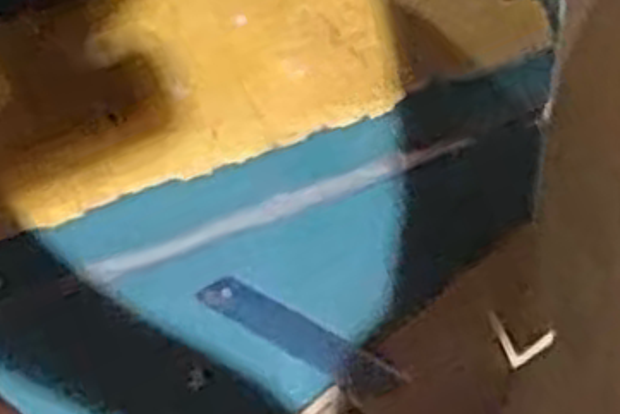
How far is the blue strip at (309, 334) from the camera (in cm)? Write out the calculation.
Endpoints: (208, 286), (391, 390)
Actual size ~ 9.9 cm
Apparent size = sqrt((391 - 208)**2 + (390 - 286)**2) = 210 px
Focal length ~ 1140 px
Depth = focal length * actual size / apparent size = 1140 * 9.9 / 210 = 53.7 cm
